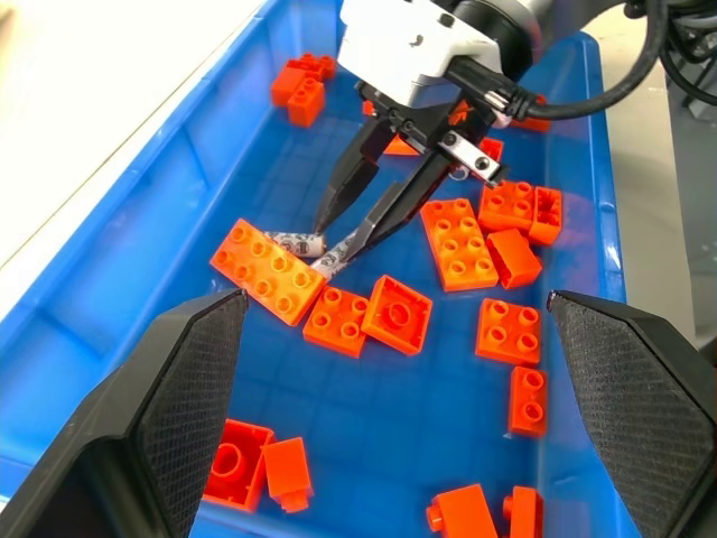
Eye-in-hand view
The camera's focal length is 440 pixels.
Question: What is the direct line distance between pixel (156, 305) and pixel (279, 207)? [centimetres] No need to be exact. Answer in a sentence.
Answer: The distance is about 9 cm.

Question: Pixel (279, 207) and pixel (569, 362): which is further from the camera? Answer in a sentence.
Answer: Pixel (279, 207) is the more distant one.

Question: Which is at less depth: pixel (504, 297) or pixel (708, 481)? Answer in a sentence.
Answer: The closer one is pixel (708, 481).

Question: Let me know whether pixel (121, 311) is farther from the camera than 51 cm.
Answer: Nope

